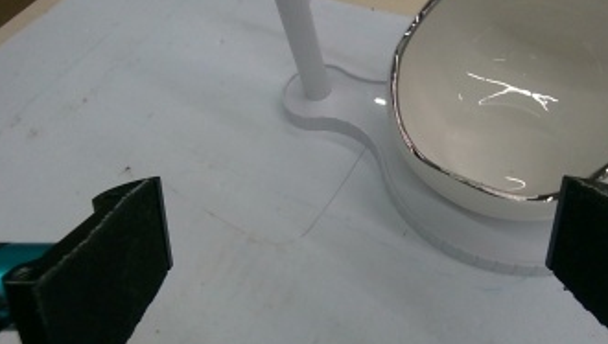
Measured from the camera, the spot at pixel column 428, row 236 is 9.5 inches away.
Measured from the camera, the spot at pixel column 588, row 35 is 7.8 inches away.
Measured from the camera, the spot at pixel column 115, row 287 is 2.8 inches away.
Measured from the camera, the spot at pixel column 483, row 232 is 9.0 inches away.
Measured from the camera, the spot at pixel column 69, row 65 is 17.1 inches away.
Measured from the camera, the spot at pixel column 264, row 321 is 9.5 inches away.
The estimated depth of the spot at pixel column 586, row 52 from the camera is 8.2 inches.
